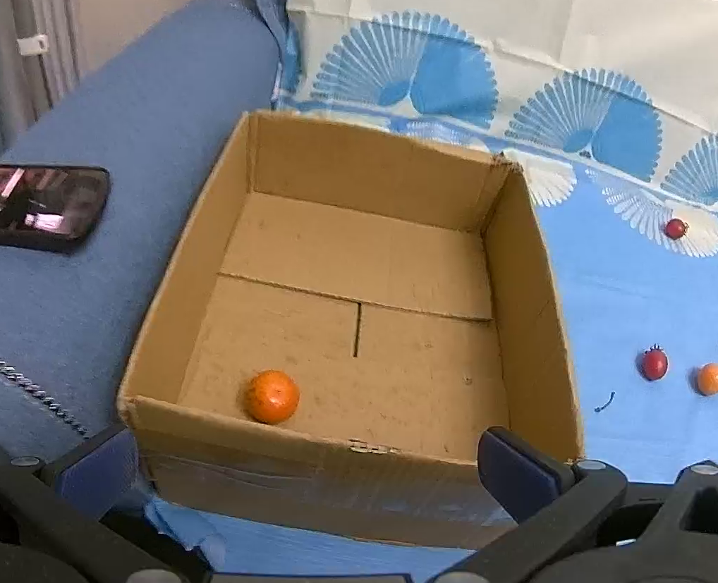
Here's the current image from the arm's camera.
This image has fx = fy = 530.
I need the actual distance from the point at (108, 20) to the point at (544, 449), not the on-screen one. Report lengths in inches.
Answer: The direct distance between the point at (108, 20) and the point at (544, 449) works out to 42.0 in.
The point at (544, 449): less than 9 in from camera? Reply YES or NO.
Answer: NO
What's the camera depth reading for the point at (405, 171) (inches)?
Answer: The point at (405, 171) appears at a camera distance of 21.0 in.
